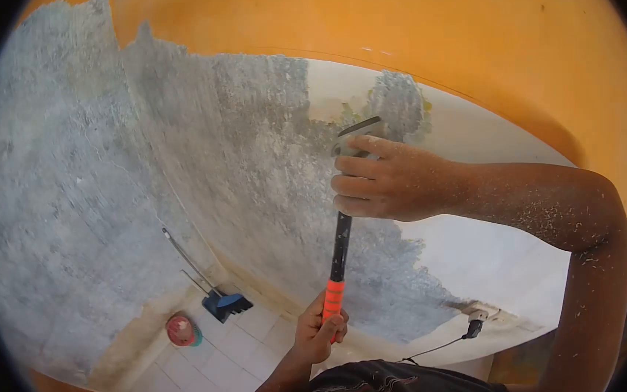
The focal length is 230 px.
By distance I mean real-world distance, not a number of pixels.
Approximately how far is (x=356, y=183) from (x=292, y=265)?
67.1cm

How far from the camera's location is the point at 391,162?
212 mm

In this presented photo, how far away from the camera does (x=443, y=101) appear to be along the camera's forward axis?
21.5 cm

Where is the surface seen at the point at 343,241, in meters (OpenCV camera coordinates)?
(0.038, 0.058, 0.284)

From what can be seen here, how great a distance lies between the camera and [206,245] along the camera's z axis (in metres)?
1.571

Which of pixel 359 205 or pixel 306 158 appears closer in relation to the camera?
pixel 359 205

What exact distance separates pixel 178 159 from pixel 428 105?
911 millimetres

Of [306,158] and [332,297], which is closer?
[332,297]

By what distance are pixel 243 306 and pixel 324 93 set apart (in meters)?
1.921

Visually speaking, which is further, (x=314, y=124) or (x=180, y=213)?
(x=180, y=213)

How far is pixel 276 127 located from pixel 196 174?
0.545m

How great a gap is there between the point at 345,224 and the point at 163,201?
125.5cm

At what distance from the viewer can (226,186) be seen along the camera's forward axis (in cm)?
68.3

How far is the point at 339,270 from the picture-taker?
28.5 centimetres

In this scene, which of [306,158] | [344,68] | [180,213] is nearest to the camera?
[344,68]

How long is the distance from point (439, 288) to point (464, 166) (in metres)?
0.388

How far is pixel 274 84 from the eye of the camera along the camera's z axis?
331mm

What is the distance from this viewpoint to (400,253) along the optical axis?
437 millimetres

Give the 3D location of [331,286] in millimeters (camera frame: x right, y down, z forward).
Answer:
(24, 122, 289)

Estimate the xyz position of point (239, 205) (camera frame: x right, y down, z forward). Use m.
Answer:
(-0.246, 0.030, 0.725)

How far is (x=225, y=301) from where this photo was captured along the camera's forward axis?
1.690m

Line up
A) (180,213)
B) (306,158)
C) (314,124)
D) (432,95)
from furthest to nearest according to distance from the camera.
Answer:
(180,213) → (306,158) → (314,124) → (432,95)

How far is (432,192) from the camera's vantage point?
202 mm
